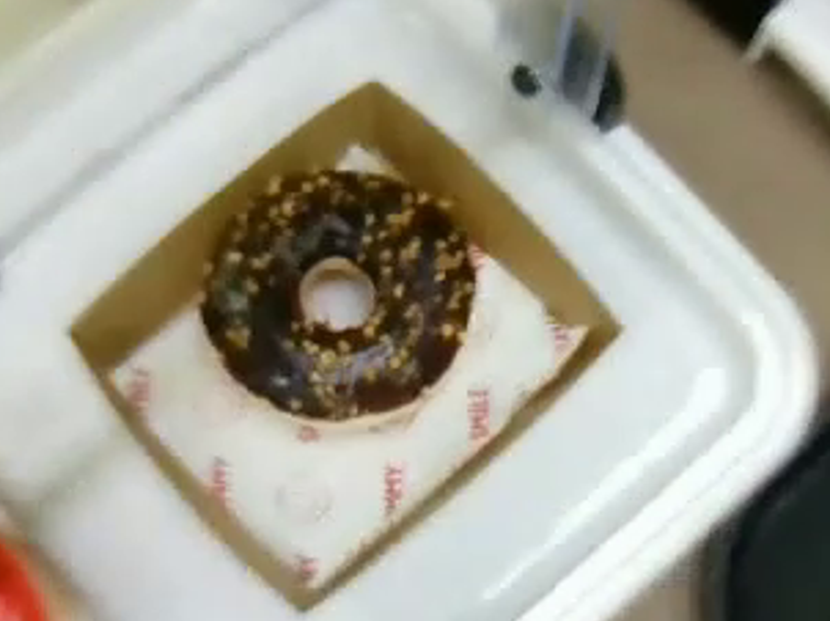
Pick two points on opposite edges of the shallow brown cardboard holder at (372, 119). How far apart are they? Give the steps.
Actual size ≈ 15.1 cm
Edges: (174, 482), (504, 196)
Apparent size = √((504 − 174)² + (482 − 196)²) = 437 px
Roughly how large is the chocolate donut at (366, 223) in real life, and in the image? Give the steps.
Actual size ≈ 8.9 cm
Edges: (206, 276), (467, 316)
Apparent size = √((467 − 206)² + (316 − 276)²) = 264 px
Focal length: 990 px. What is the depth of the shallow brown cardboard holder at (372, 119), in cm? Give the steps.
Depth = focal length × actual size / apparent size = 990 × 15.1 / 437 = 34.2 cm
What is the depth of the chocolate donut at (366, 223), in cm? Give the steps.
Depth = focal length × actual size / apparent size = 990 × 8.9 / 264 = 33.4 cm
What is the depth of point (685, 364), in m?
0.35
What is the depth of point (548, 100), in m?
0.34
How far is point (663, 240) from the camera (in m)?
0.35
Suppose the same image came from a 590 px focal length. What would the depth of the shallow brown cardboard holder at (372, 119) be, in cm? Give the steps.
Depth = focal length × actual size / apparent size = 590 × 15.1 / 437 = 20.4 cm
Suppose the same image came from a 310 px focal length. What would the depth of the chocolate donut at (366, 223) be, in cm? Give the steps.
Depth = focal length × actual size / apparent size = 310 × 8.9 / 264 = 10.5 cm
